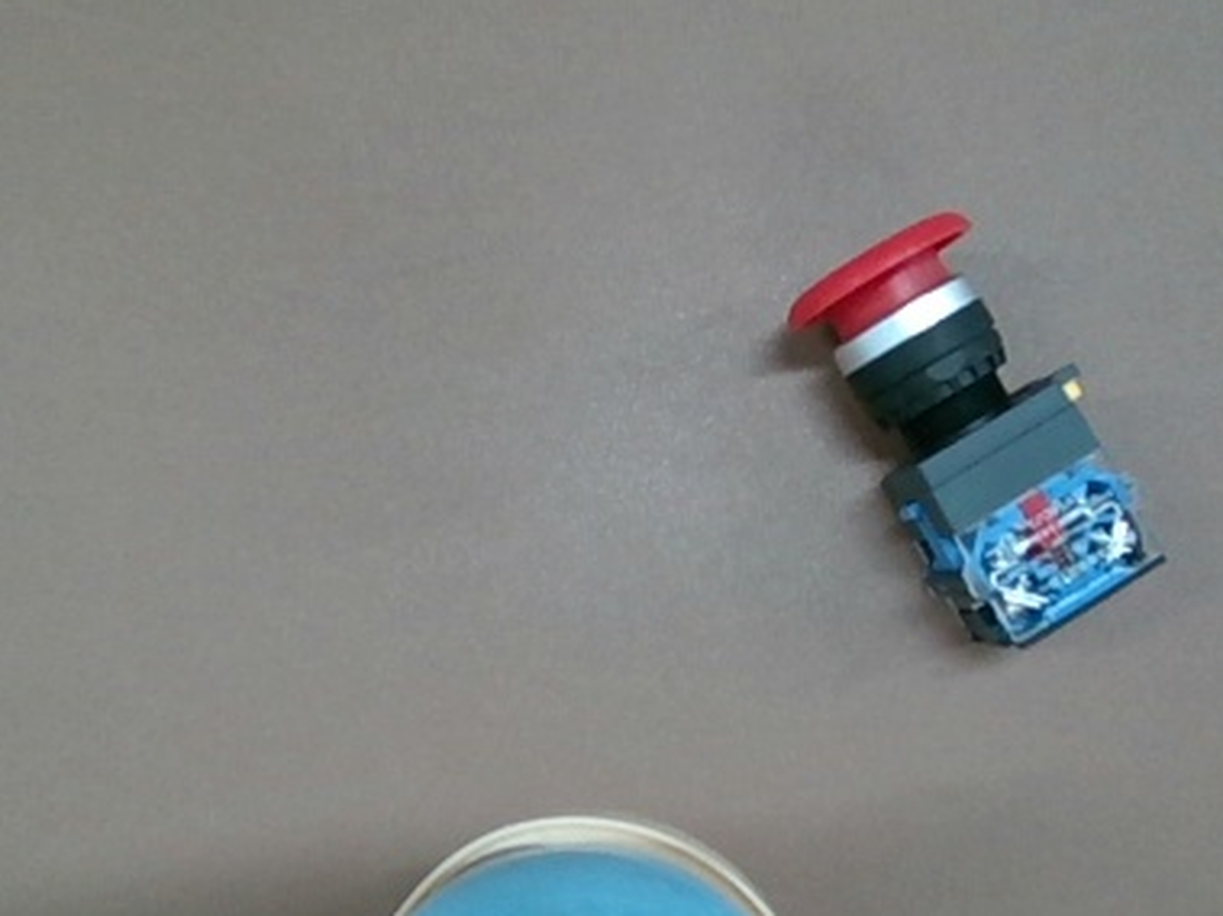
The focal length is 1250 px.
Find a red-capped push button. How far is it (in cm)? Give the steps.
Pixel: (889, 275)
Edge pixels: (803, 328), (969, 228)
Size in pixels = sqrt((969 - 803)^2 + (328 - 228)^2) = 194 px
Real size ≈ 3.5 cm
Depth = focal length * real size / size in pixels = 1250 * 3.5 / 194 = 22.6 cm
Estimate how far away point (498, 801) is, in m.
0.250
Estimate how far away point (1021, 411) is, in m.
0.226
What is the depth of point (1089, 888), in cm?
25.4
